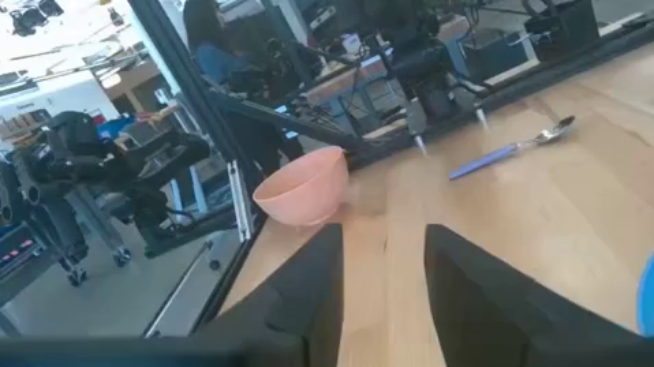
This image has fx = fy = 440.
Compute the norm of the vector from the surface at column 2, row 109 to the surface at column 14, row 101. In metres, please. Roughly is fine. I'd say 0.12 m.
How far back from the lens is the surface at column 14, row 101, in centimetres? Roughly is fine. It's roughly 410 cm from the lens.
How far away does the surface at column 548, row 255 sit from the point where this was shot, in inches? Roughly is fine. Its depth is about 14 in.
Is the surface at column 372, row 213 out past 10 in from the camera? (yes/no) yes
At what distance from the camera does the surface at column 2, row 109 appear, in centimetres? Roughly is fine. Maybe 408 cm.
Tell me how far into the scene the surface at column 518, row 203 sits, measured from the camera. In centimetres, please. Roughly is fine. Roughly 45 cm.
